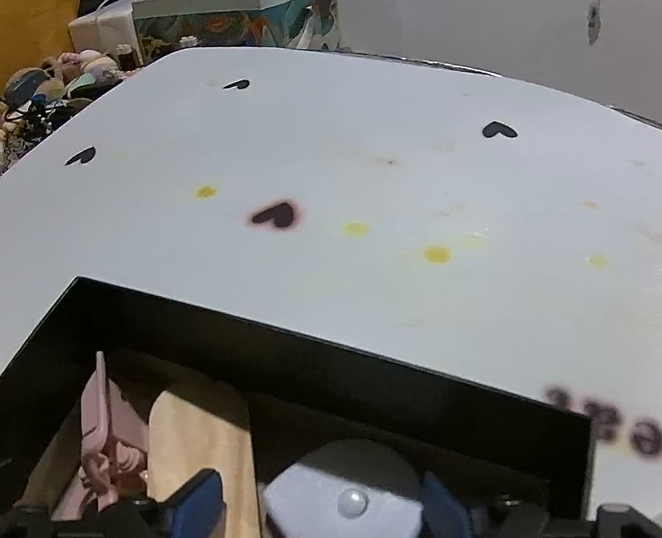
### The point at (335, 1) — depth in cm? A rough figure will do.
101 cm

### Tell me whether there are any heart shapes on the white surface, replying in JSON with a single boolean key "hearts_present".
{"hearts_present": true}

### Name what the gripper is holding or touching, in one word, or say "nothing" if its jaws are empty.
nothing

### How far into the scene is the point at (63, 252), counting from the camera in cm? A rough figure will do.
30 cm

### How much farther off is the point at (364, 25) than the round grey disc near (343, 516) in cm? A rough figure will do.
88 cm

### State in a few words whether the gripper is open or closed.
It is open.

